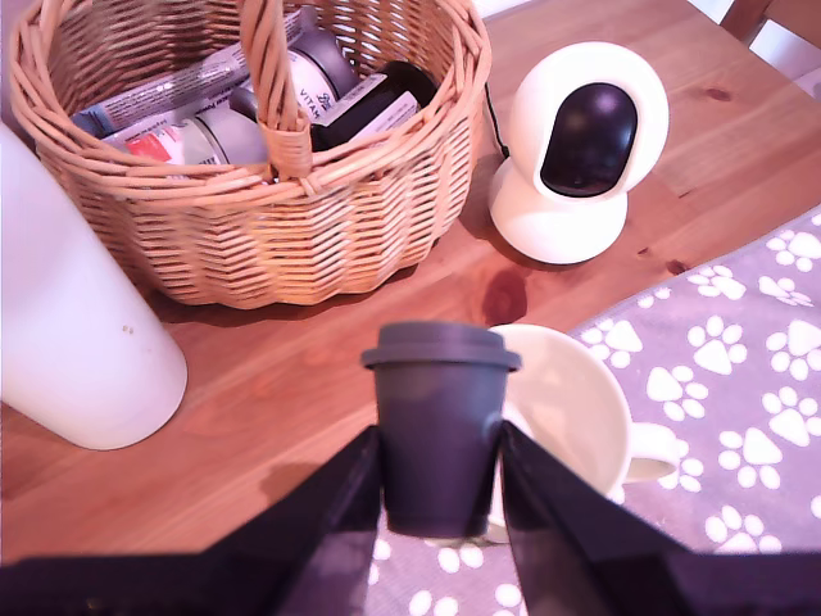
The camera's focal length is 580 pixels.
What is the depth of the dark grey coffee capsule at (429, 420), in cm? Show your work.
Actual size: about 4.2 cm
Endpoints: (406, 534), (449, 322)
Size in the image = sqrt((449 - 406)^2 + (534 - 322)^2) = 216 px
Depth = focal length * actual size / size in the image = 580 * 4.2 / 216 = 11.3 cm
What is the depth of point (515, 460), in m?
0.110
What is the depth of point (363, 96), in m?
0.331
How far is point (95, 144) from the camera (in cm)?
23.0
